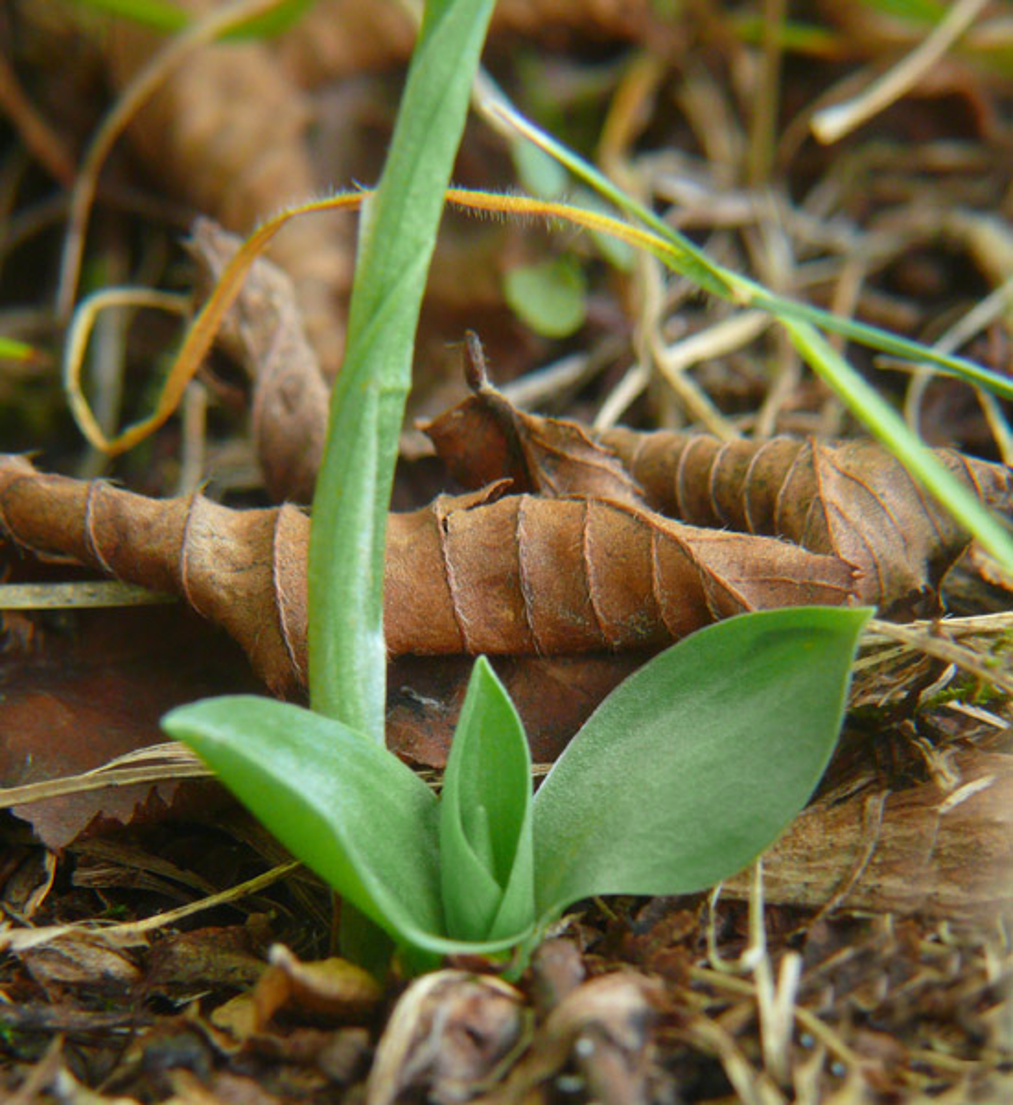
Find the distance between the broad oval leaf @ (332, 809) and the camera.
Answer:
6.3 cm
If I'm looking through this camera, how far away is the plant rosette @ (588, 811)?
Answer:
6.9 cm
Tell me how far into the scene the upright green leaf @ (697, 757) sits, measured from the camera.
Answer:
6.7 cm
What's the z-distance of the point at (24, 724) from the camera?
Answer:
7.9 cm
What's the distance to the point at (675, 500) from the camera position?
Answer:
8.8 cm
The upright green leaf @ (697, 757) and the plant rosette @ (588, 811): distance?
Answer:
0.5 cm
